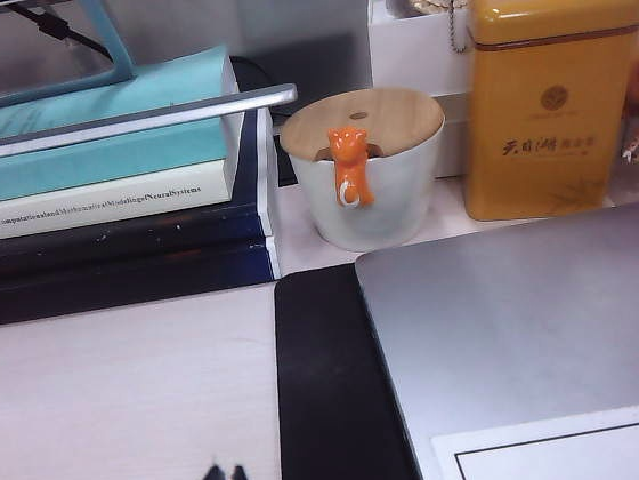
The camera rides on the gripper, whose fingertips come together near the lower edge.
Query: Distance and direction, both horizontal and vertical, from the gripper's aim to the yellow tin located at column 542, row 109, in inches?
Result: right by 6.2; up by 0.1
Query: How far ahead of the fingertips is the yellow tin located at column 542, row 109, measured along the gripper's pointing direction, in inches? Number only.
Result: 10.0
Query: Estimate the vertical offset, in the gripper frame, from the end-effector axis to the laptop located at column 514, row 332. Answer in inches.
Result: down by 2.8
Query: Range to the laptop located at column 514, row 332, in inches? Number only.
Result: 9.7
